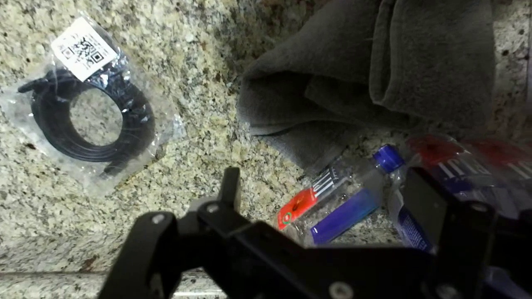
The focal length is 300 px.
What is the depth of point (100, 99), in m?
0.385
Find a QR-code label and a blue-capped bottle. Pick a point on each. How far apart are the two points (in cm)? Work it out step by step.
QR-code label: at (82, 50), depth ≈ 33.8 cm
Blue-capped bottle: at (342, 197), depth ≈ 35.5 cm
Difference across the image ≈ 33.7 cm
Depth difference = 35.5 - 33.8 = 1.7 cm
Straight-line distance = √(difference across the image² + depth difference²) = √(33.7² + 1.7²) = 33.7 cm
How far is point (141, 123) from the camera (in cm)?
38.0
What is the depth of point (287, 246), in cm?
8.8
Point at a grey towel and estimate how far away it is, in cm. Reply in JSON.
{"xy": [385, 64], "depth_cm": 26.6}
